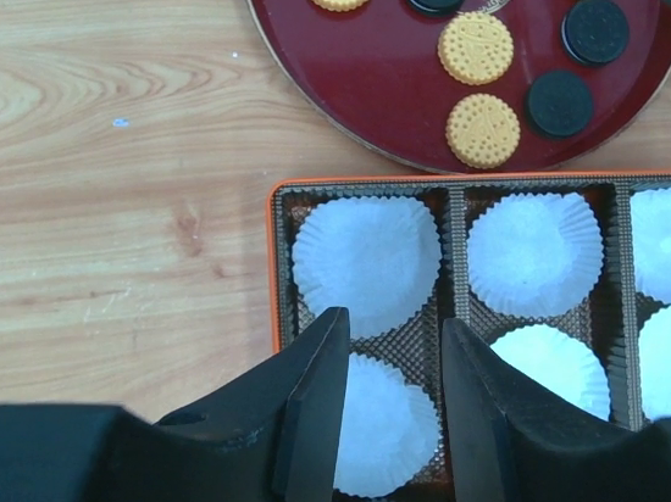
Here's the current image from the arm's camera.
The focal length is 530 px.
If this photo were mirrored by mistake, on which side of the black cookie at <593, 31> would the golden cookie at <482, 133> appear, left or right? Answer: Right
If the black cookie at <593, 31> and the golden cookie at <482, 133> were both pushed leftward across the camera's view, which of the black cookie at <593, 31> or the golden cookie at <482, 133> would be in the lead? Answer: The golden cookie
